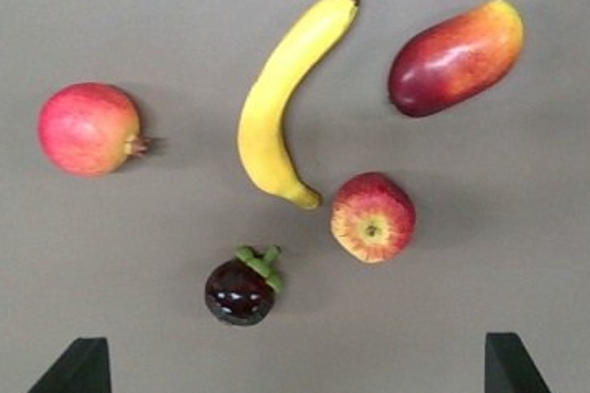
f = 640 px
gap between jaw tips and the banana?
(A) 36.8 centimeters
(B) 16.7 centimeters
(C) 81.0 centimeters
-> A
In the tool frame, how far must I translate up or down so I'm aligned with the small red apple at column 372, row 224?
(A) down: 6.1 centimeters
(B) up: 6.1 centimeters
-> A
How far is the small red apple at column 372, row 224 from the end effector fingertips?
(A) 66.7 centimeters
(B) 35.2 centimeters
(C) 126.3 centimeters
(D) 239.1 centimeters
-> B
